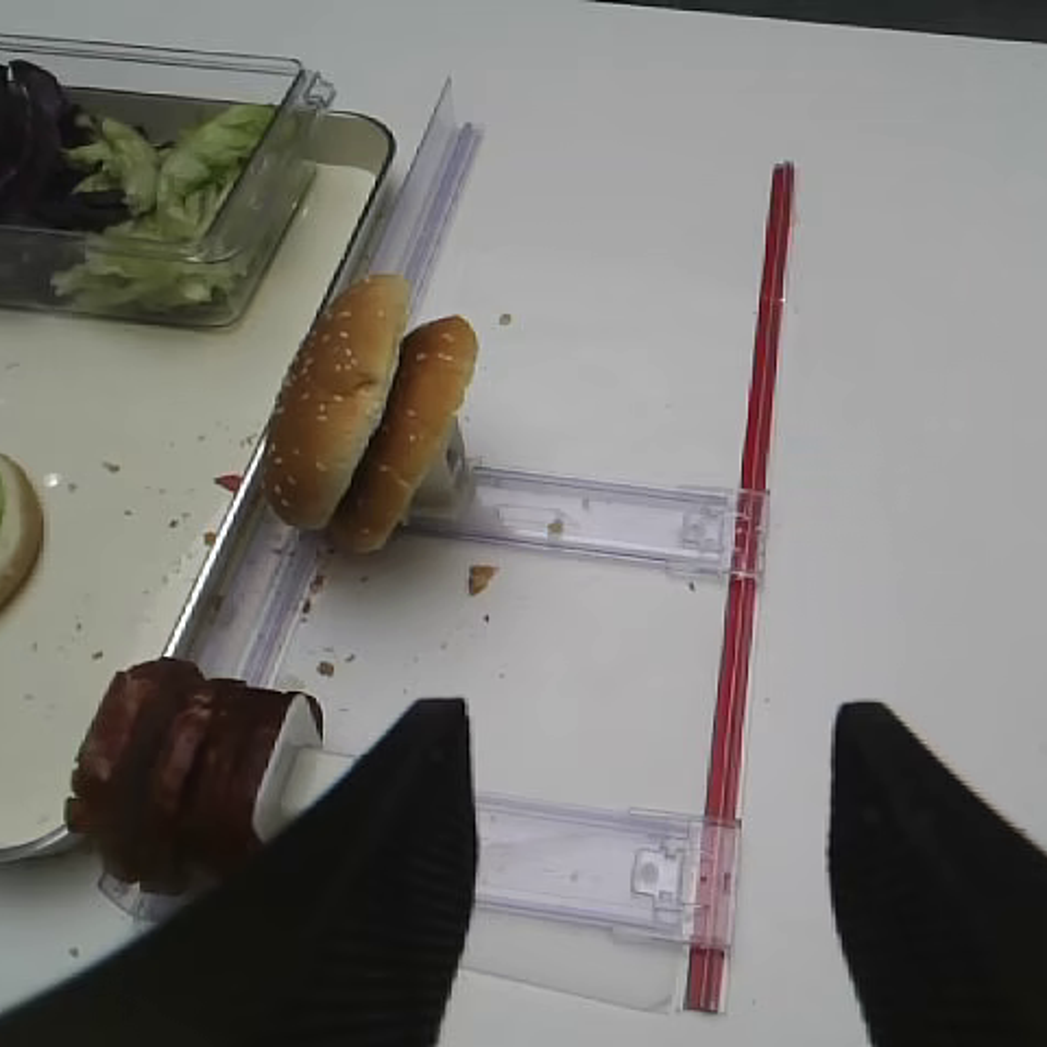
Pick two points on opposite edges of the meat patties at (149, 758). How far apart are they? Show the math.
Physical size: about 4.7 cm
Opposite edges: (90, 730), (254, 807)
Size in the image = sqrt((254 - 90)^2 + (807 - 730)^2) = 181 px
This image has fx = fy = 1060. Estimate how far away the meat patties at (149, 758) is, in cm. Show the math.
Distance from the camera = focal length * physical size / size in the image = 1060 * 4.7 / 181 = 27.5 cm
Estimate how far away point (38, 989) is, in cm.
30.9
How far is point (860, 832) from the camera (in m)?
0.10
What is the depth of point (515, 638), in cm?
38.3
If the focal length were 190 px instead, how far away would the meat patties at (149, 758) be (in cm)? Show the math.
Distance from the camera = focal length * physical size / size in the image = 190 * 4.7 / 181 = 4.9 cm
